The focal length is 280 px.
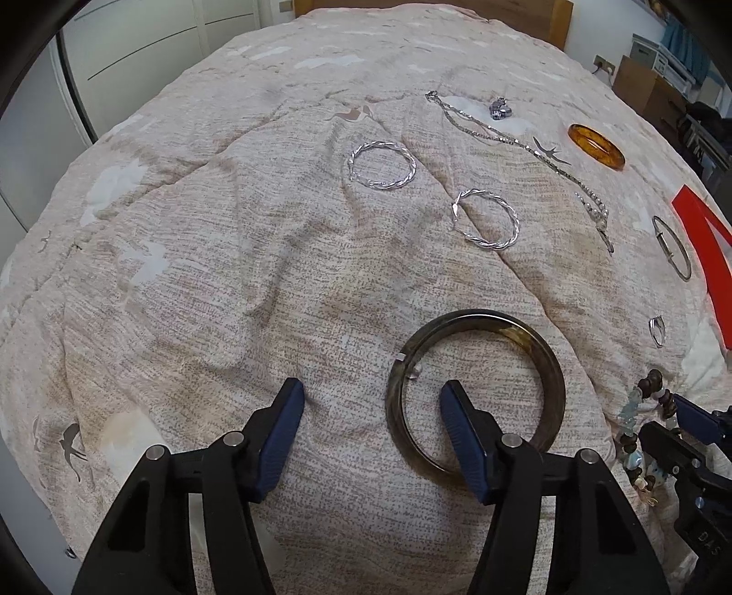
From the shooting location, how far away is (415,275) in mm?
121

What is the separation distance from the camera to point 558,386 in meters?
0.097

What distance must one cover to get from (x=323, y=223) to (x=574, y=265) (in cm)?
13.3

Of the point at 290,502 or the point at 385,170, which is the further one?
the point at 385,170

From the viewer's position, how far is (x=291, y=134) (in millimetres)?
155

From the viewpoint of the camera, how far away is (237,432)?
0.243 feet

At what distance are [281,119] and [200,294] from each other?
142 millimetres

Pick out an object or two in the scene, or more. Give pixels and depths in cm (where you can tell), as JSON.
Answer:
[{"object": "chain necklace", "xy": [517, 143]}, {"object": "dark horn-coloured bangle", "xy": [476, 317]}, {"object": "quilt", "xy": [228, 275], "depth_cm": 12.2}]

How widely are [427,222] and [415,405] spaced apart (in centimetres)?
8.6

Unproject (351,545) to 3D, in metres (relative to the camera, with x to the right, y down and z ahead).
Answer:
(-0.007, 0.083, 0.074)

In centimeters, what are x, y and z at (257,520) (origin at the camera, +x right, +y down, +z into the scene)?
(-4.2, 7.7, 7.6)

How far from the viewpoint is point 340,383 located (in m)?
0.103

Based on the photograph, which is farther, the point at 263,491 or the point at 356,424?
the point at 356,424

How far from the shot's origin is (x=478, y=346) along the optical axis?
10.9cm

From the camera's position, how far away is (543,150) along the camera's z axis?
16.9 cm

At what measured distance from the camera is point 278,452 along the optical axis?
3.08 inches

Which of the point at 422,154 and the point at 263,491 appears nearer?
the point at 263,491

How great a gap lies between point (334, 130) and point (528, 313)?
0.158m
